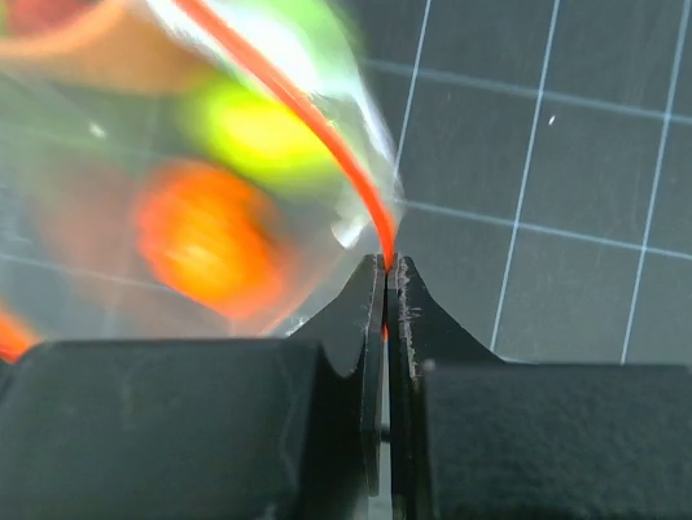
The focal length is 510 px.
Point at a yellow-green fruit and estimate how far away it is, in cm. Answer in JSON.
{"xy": [240, 125], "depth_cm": 43.9}
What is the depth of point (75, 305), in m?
0.427
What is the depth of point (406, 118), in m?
0.421
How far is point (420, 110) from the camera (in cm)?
42.0
